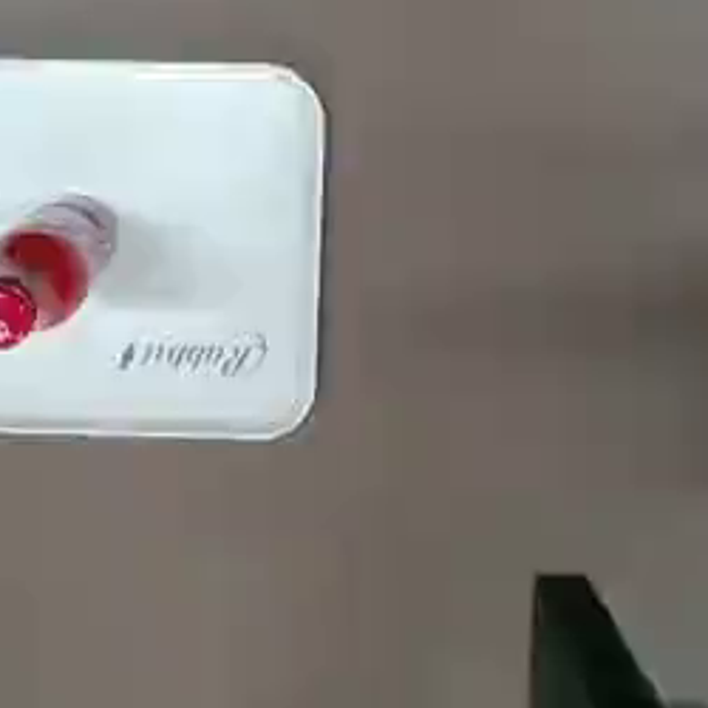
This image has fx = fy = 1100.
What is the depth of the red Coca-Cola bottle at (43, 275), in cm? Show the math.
Actual size ≈ 4.8 cm
Opposite edges: (4, 236), (76, 308)
Size in the image = √((76 - 4)² + (308 - 236)²) = 102 px
Depth = focal length · actual size / size in the image = 1100 · 4.8 / 102 = 51.8 cm
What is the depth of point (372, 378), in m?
0.656
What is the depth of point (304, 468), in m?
0.666
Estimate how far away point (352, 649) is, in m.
0.688
